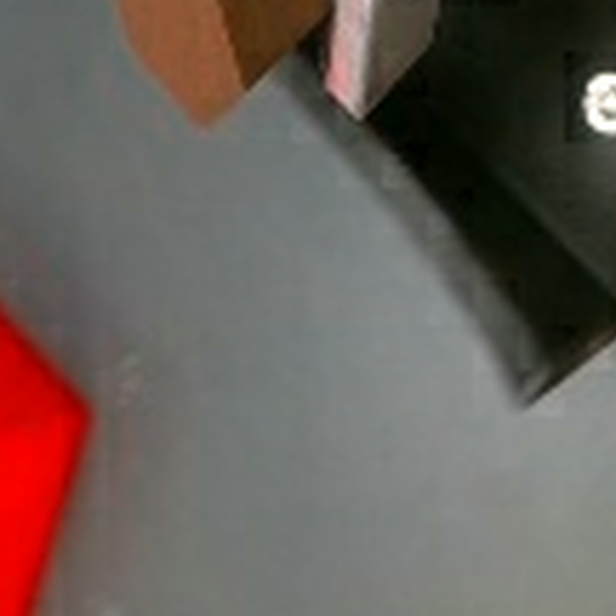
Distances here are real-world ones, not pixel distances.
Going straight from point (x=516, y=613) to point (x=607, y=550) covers 25 mm.
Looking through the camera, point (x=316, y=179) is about 238 mm away.
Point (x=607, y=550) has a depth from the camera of 209 mm.
